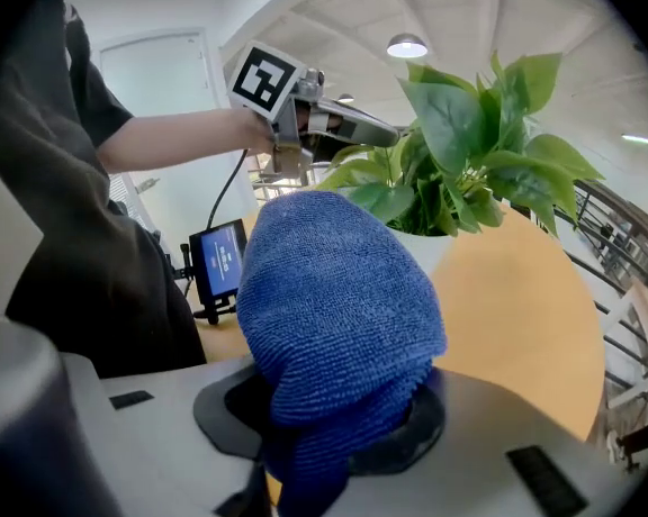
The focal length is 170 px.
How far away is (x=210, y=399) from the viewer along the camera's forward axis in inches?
1.74

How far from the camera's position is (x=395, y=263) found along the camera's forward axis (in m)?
0.073

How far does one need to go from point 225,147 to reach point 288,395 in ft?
0.862

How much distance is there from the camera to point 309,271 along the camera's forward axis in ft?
0.236

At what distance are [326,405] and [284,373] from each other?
0.067 ft

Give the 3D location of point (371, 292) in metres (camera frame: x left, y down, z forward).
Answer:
(-0.020, 0.014, 0.067)

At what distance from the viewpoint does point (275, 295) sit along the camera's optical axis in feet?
0.231

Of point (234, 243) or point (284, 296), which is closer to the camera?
point (284, 296)

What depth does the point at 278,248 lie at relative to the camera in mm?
79

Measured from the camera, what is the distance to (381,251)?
0.076 meters

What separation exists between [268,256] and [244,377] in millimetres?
56

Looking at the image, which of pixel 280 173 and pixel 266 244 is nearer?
pixel 266 244

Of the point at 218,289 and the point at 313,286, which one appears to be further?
the point at 218,289

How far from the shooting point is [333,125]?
0.157 metres

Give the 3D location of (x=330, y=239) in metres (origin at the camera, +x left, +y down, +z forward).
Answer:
(-0.003, -0.009, 0.078)

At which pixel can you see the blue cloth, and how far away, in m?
(336, 313), 0.064 m

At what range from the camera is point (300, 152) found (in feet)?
0.613
